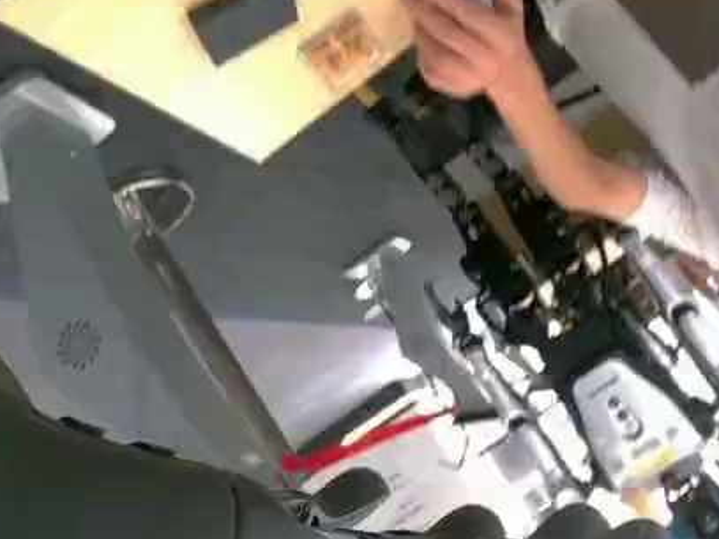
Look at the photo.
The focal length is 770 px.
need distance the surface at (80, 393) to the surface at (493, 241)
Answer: They're about 1.20 m apart.
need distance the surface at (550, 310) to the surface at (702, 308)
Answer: They're about 0.42 m apart.
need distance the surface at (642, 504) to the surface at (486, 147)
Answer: They're about 1.12 m apart.
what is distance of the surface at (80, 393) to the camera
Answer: Estimated at 1.51 m.
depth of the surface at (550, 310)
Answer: Depth: 2.12 m.
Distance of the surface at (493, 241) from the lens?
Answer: Close to 2.22 m.
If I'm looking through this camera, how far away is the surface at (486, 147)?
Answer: Close to 2.27 m.
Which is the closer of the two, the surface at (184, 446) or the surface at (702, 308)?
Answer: That would be the surface at (184, 446).
